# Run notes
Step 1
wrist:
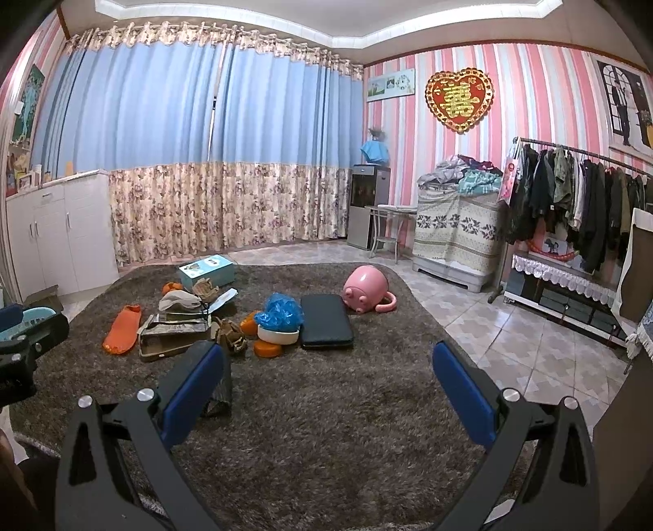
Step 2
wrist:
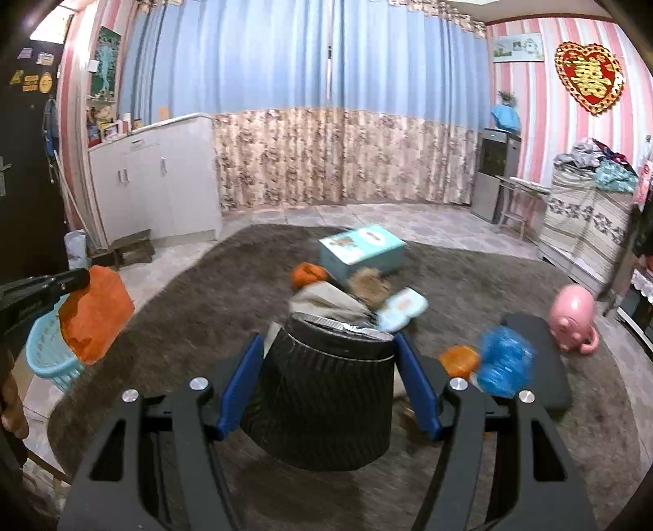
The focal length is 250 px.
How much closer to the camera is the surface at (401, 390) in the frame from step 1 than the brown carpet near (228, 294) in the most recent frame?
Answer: 0.06 metres
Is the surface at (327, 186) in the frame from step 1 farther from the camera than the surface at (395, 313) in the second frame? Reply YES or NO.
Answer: YES
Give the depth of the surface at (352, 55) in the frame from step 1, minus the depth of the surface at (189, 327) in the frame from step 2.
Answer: 2.20 metres
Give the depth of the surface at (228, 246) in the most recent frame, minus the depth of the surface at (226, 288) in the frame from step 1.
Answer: -0.09 metres
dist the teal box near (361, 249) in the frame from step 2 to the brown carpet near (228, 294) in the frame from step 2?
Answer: 0.20 metres
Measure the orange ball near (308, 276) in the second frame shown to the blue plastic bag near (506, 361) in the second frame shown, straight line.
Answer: 0.26 metres
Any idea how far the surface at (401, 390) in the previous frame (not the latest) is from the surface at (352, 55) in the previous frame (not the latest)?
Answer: 3.75 metres
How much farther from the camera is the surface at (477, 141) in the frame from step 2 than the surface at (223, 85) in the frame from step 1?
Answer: 0.36 metres
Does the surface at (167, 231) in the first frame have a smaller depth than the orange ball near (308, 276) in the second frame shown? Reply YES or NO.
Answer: NO
